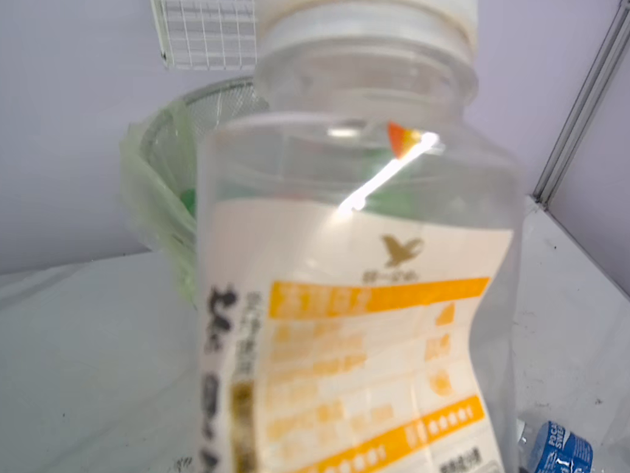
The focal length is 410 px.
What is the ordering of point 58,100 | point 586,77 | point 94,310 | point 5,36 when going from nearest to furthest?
1. point 5,36
2. point 58,100
3. point 94,310
4. point 586,77

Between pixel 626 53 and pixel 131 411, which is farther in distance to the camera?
pixel 626 53

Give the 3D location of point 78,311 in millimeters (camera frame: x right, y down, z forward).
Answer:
(-293, 91, 573)

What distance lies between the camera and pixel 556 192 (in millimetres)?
828

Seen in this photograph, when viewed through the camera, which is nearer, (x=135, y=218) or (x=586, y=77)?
(x=135, y=218)

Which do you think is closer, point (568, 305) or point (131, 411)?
point (131, 411)

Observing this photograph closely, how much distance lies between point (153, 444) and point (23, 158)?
1.156 ft

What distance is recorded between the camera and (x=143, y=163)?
0.283m

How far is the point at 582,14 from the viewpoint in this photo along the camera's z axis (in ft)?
2.022

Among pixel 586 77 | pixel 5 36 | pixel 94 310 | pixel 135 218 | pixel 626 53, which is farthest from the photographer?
pixel 586 77

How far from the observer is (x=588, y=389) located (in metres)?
0.498

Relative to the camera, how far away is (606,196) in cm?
71.1

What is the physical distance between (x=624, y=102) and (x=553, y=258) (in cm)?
28.3

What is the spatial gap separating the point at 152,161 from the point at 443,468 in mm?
316

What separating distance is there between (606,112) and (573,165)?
11.6 centimetres

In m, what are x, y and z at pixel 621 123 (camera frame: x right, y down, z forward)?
(0.549, -0.190, 0.667)

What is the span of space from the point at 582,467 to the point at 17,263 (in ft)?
2.461

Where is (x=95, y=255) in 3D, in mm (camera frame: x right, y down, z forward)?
(-315, 30, 665)

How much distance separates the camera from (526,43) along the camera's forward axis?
623 millimetres

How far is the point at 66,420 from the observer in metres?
0.472

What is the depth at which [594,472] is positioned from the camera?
1.215 feet

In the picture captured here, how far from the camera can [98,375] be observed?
1.672 feet

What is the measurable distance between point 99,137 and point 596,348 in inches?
28.61
